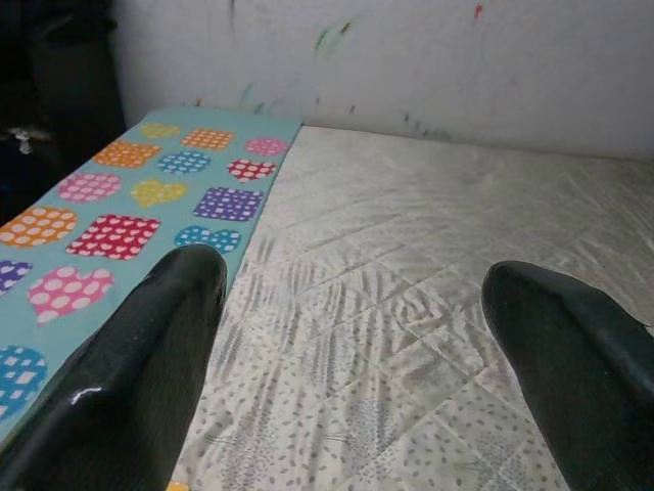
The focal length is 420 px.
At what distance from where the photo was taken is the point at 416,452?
50.3cm

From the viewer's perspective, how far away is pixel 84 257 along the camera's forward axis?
2.422 ft

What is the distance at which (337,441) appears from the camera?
507 mm

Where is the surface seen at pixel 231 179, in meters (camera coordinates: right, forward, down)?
(-0.249, 1.026, -0.167)

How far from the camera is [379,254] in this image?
0.833m

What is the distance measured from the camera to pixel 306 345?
0.625 meters

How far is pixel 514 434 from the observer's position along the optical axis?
0.536m

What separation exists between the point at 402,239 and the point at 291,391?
437mm

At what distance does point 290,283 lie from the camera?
2.411 feet

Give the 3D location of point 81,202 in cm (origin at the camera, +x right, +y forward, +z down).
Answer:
(-53.3, 87.5, -9.6)

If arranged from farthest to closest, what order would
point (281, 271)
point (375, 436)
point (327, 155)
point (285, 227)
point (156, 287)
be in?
point (327, 155), point (285, 227), point (281, 271), point (375, 436), point (156, 287)

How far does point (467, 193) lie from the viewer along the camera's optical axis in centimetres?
110.1

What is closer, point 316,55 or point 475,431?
point 475,431

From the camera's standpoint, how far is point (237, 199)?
950mm

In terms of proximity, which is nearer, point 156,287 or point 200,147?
point 156,287

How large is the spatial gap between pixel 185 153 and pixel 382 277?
666mm

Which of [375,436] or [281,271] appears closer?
[375,436]

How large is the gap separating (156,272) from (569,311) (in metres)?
0.079

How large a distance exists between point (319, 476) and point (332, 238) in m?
0.479

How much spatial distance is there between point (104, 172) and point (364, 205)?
0.623 m

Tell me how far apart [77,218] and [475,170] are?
1.041 m

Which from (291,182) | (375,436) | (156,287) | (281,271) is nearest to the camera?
(156,287)

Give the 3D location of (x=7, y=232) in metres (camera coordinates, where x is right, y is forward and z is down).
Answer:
(-0.607, 0.770, -0.027)
